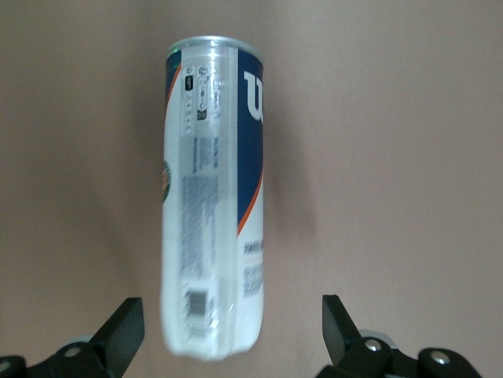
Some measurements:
1. What's the grasp width for the can (millimetres)? Just the number.
58
2. The can length (millimetres)? Just the number.
179
